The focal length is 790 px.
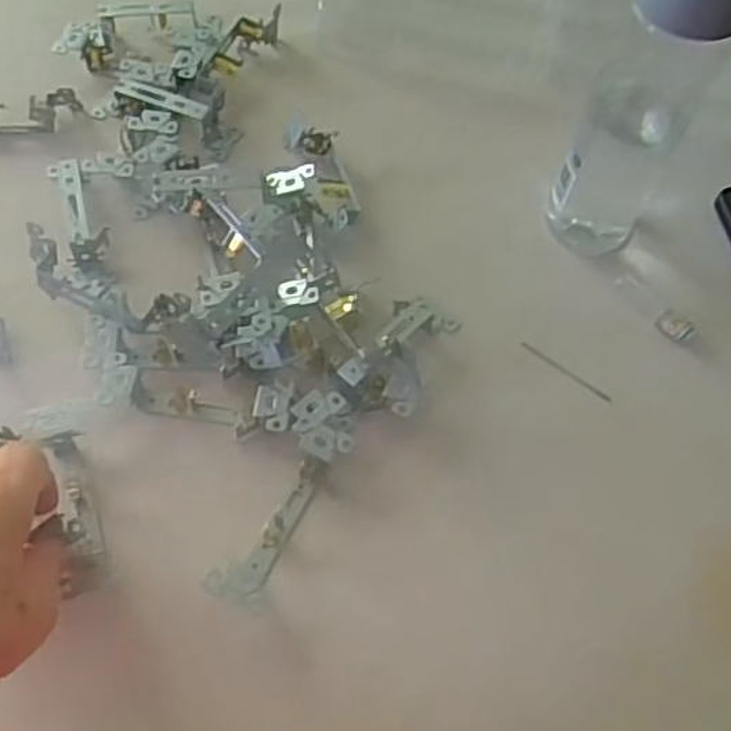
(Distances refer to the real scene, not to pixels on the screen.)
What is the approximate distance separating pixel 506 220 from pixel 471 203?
2.5 centimetres

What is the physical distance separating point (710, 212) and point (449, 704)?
0.359 meters

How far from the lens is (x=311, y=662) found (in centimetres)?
39.0

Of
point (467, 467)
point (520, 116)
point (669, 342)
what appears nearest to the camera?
point (467, 467)

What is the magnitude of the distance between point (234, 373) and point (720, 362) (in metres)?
0.288

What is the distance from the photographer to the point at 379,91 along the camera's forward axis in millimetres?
582

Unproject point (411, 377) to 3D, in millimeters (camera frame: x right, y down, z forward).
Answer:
(25, 7, 435)

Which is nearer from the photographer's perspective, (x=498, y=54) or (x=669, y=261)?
(x=669, y=261)

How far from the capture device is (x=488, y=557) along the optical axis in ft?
1.338

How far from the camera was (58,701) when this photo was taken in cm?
36.6

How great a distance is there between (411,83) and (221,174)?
0.172 meters

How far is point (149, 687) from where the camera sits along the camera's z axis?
376 mm

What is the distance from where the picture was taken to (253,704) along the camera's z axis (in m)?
0.379

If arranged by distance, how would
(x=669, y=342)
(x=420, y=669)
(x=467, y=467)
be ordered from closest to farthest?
(x=420, y=669) < (x=467, y=467) < (x=669, y=342)

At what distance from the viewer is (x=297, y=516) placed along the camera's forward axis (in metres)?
0.419

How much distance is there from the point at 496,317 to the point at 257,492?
18.3cm

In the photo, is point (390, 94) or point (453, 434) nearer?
point (453, 434)

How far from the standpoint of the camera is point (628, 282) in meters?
0.499

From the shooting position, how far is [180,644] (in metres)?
0.386

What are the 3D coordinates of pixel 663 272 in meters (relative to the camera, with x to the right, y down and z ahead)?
(0.189, -0.058, 0.512)

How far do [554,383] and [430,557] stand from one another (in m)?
0.136

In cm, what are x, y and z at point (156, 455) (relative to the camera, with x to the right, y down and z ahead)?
(-11.6, 5.0, 43.1)
